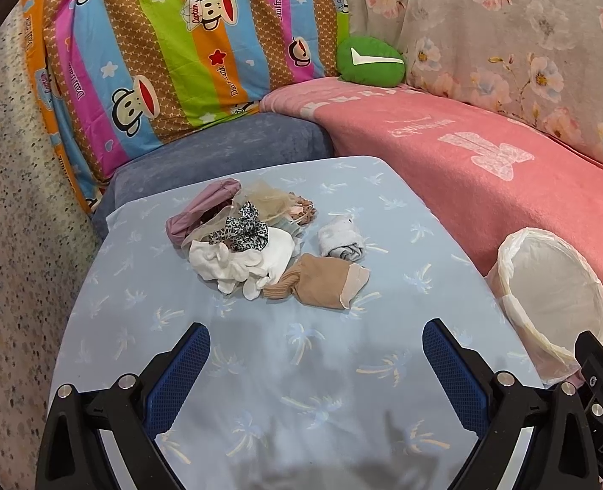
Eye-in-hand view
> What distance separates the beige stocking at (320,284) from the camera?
About 11.5 inches
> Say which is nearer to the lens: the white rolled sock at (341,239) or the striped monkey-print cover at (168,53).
The white rolled sock
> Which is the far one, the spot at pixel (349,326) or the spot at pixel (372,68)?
The spot at pixel (372,68)
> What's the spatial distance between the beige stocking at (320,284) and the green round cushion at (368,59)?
About 48.6 inches
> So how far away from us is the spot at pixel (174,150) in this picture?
About 33.1 inches
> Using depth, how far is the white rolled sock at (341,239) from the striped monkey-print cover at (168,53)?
About 35.6 inches
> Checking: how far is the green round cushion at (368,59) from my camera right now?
About 40.2 inches
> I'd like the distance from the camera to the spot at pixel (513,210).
About 14.7 inches
